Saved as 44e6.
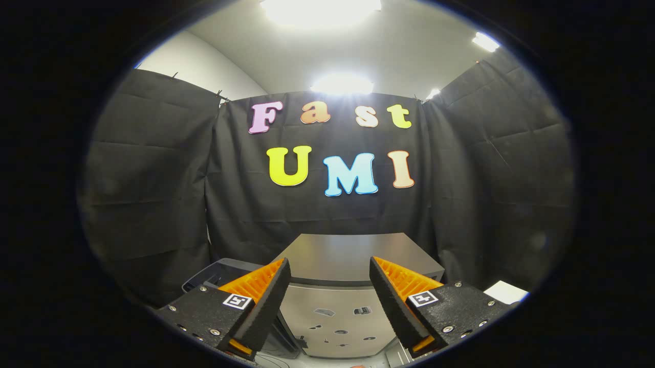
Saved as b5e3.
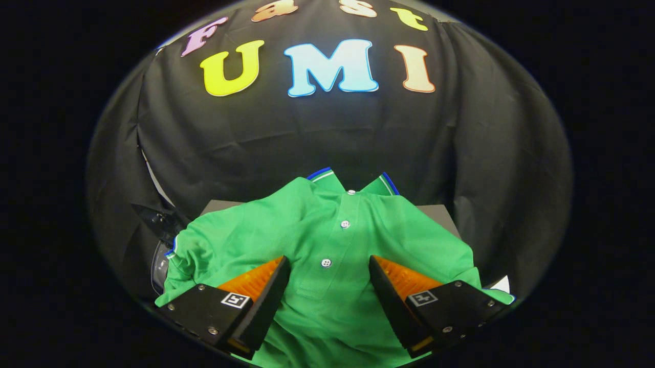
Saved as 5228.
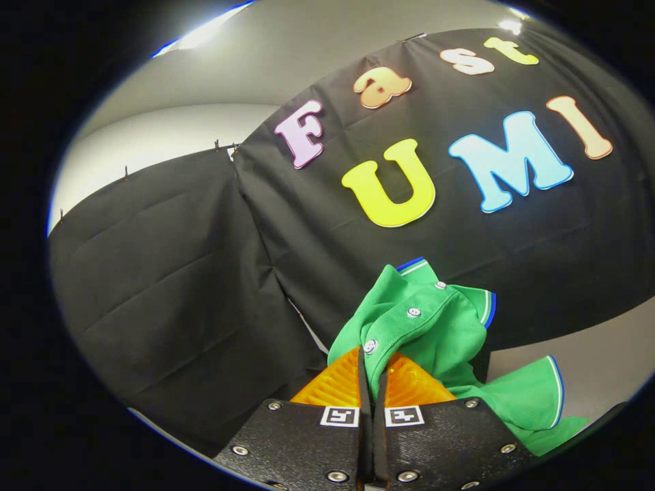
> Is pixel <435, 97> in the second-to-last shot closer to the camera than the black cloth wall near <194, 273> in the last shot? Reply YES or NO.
YES
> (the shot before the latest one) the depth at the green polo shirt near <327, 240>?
around 6.5 inches
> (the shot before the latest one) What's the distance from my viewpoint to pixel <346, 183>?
around 32.2 inches
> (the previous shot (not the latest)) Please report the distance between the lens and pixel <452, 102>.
around 20.9 inches
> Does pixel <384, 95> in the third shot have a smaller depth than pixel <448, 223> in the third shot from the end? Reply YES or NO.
YES
